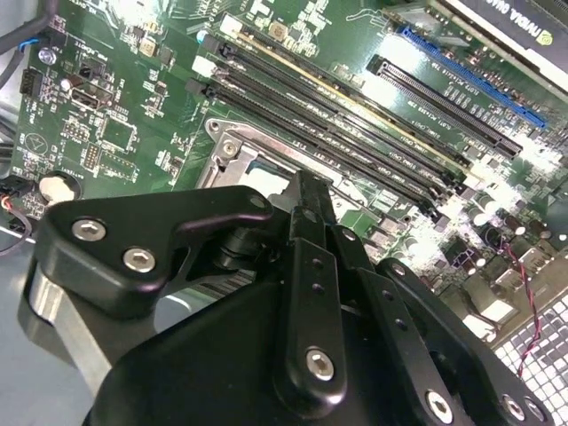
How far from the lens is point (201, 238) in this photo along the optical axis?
9.5 cm

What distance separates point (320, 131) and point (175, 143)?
81 millimetres

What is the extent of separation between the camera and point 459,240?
222mm

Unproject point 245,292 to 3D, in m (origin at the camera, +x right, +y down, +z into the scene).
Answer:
(-0.009, 0.019, 0.082)

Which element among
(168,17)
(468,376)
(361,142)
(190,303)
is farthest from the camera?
(190,303)

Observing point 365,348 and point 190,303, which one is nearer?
point 365,348

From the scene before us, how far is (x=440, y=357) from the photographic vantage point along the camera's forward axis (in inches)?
3.82

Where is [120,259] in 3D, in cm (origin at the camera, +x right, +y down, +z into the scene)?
(-3.2, 0.9, 6.8)

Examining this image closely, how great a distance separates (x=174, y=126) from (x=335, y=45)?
94mm

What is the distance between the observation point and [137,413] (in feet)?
0.16

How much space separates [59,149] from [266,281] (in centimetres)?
17.5

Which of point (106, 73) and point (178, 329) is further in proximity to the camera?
point (106, 73)

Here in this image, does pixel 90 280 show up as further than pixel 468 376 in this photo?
No

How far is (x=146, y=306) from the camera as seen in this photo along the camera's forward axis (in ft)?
0.23

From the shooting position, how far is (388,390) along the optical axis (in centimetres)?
7.1

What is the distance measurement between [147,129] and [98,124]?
0.089 ft

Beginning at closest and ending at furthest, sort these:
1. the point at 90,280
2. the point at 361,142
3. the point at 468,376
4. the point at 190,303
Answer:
1. the point at 90,280
2. the point at 468,376
3. the point at 361,142
4. the point at 190,303

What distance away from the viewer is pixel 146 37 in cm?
17.1

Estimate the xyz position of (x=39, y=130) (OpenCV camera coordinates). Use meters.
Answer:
(-0.136, -0.046, 0.195)

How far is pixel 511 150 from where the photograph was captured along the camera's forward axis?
184 millimetres

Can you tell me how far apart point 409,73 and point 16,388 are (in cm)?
38.3

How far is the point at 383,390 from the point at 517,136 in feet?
0.58

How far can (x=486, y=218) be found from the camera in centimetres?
20.6
